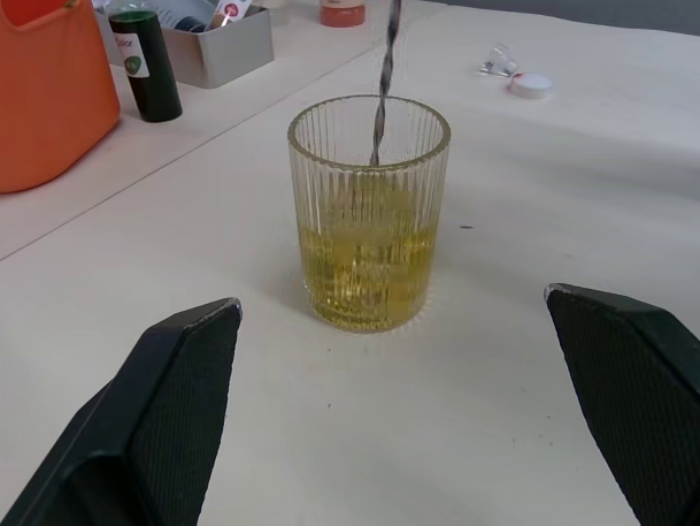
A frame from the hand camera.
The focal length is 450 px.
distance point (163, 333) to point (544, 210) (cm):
28
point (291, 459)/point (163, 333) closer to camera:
point (163, 333)
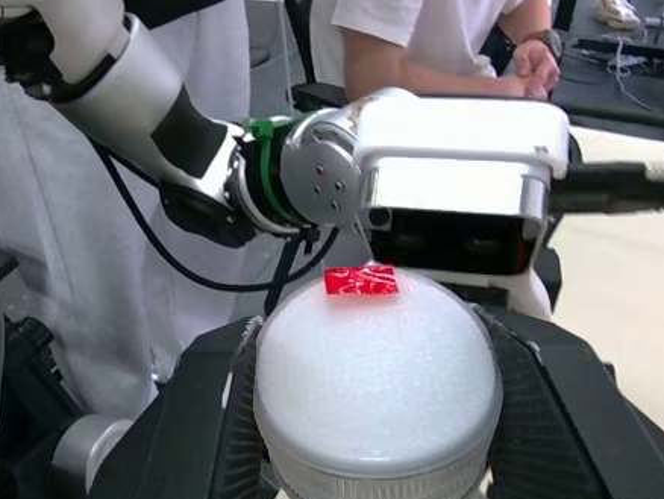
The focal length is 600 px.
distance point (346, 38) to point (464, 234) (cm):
86
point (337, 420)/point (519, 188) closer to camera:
point (337, 420)
